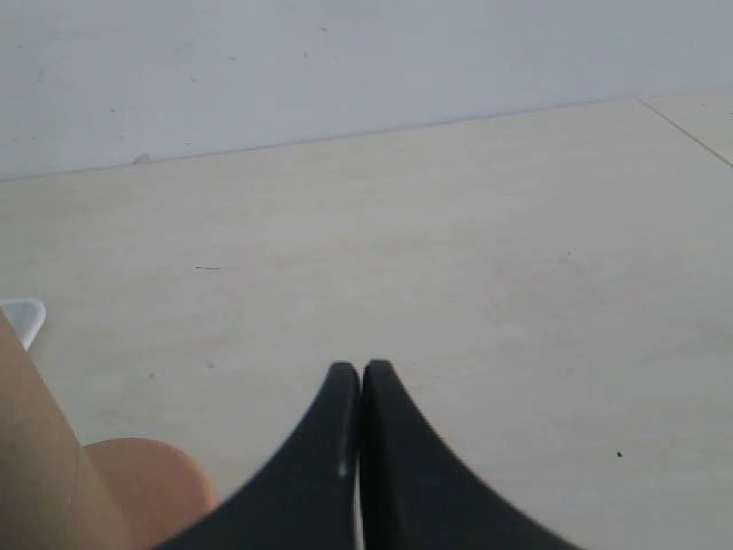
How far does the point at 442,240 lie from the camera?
471mm

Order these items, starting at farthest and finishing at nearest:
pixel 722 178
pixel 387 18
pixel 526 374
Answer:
pixel 387 18 > pixel 722 178 > pixel 526 374

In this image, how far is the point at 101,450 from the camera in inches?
11.90

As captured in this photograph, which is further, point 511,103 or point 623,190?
point 511,103

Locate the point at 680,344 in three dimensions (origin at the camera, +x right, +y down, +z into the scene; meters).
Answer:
(0.191, 0.057, 0.345)

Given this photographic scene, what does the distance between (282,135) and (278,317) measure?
0.318 m

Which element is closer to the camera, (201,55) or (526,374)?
(526,374)

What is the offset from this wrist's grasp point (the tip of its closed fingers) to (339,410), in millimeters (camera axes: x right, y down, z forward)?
(-4, -5, -26)

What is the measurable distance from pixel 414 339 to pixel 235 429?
0.413 ft

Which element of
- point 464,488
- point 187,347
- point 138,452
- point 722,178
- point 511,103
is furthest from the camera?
point 511,103

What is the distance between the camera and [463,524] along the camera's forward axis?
6.4cm

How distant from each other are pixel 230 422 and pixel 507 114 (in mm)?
491

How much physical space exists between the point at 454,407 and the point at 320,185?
316 mm

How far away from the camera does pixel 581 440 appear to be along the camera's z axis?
0.300 meters

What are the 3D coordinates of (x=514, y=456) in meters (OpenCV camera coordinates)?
(0.078, 0.107, 0.297)

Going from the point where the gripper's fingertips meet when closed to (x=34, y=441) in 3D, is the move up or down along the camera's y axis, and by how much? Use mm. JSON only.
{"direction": "down", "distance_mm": 34}

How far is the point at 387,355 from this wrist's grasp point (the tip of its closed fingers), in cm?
25.2

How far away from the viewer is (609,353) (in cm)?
34.6

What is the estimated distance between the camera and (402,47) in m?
0.619

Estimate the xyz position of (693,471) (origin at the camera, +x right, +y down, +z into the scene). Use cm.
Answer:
(16.0, 10.8, 27.8)

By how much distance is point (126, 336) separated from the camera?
0.421 meters

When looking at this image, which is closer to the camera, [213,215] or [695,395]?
[695,395]

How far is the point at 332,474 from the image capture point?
75 millimetres

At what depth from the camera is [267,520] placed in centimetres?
6.4

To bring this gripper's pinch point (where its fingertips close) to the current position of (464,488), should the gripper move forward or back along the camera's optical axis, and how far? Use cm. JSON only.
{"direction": "back", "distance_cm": 4.7}

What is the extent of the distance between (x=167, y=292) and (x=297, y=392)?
0.167 metres

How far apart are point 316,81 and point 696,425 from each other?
495mm
